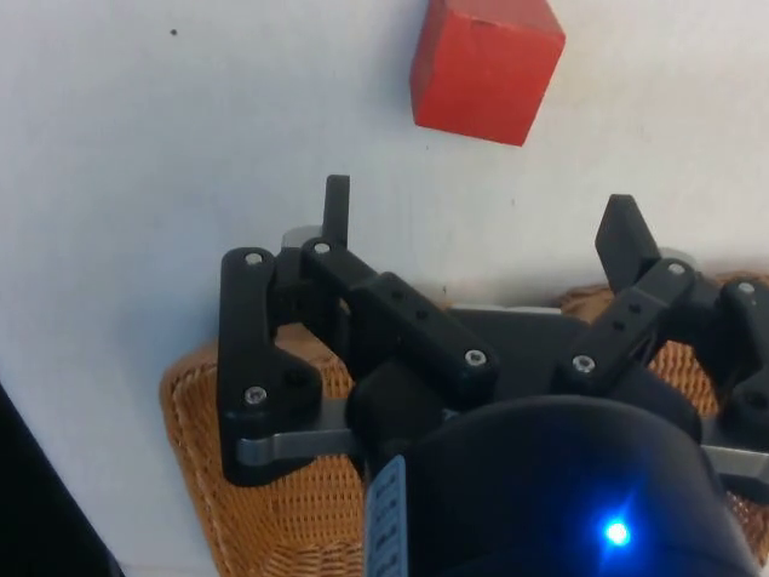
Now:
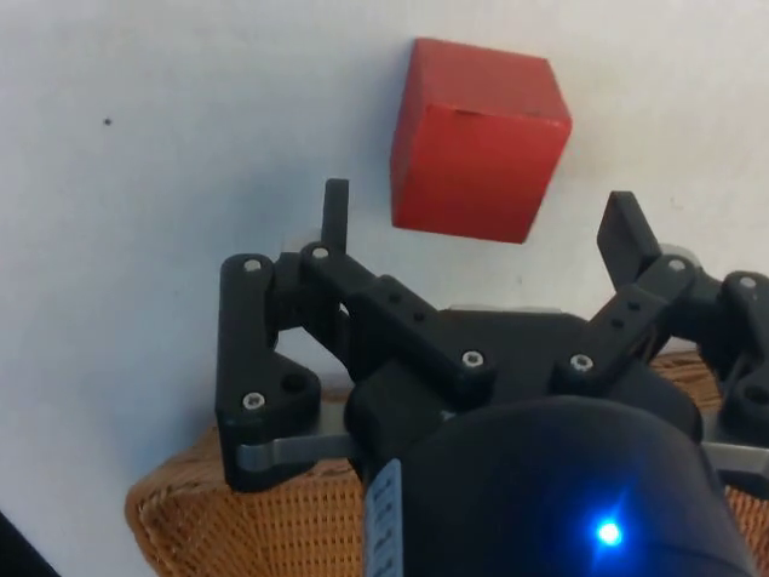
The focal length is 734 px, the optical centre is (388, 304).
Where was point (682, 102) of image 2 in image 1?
[654, 43]
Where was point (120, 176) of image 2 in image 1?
[177, 85]
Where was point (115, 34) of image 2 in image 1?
out of view
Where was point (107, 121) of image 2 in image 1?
[173, 31]
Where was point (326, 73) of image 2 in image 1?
out of view
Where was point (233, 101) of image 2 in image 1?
[280, 21]
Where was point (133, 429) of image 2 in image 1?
[160, 335]
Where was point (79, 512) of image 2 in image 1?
[99, 419]
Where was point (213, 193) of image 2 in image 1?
[255, 106]
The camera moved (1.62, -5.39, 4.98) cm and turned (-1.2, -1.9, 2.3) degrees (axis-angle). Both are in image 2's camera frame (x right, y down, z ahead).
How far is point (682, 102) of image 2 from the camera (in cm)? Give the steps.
Same point in image 1: (654, 43)
Lens distortion: small
Corrected for the turn = (654, 43) rotated by (1.2, 1.9, -2.3) degrees = (673, 11)
Shift in y = 11 - 102 = -91 px
Pixels from centre = 11 - 304 = -293 px
Depth = (focal length * move down - pixels from centre * move ahead) / shift = (734 * (-5.39) - (-293) * 4.98) / (-91) = (-3956.26 - (-1459.14)) / (-91) = -2497.12 / (-91) = 27.4 cm
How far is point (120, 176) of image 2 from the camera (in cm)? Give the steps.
Same point in image 1: (177, 85)
Lens distortion: small
Corrected for the turn = (177, 85) rotated by (1.2, 1.9, -2.3) degrees = (193, 78)
Shift in y = 78 - 176 = -98 px
Pixels from centre = 78 - 304 = -226 px
Depth = (focal length * move down - pixels from centre * move ahead) / shift = (734 * (-5.39) - (-226) * 4.98) / (-98) = (-3956.26 - (-1125.48)) / (-98) = -2830.78 / (-98) = 28.9 cm
